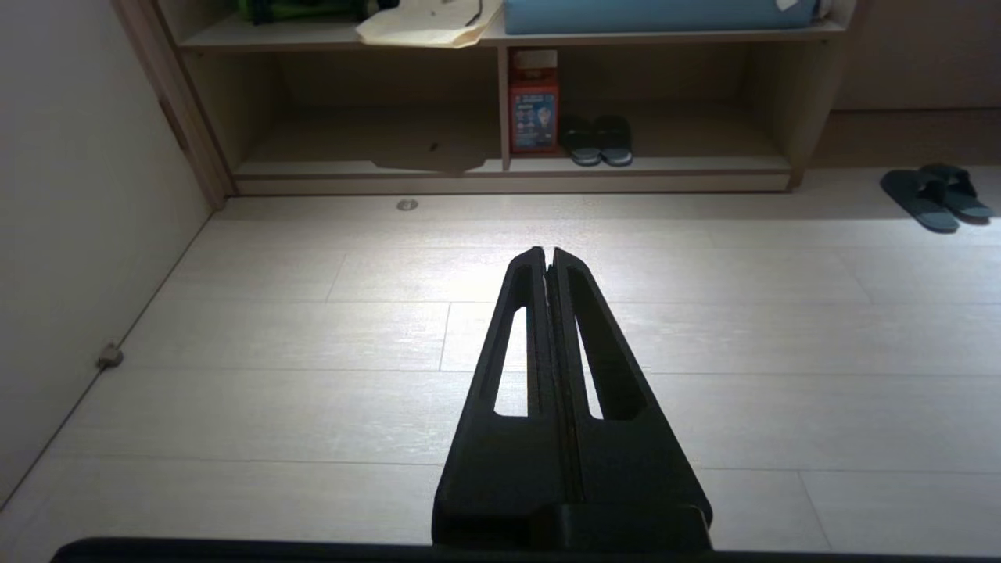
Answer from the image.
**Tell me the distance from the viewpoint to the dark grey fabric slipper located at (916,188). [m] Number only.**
1.378

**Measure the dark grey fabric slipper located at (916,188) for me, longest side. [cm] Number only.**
23.5

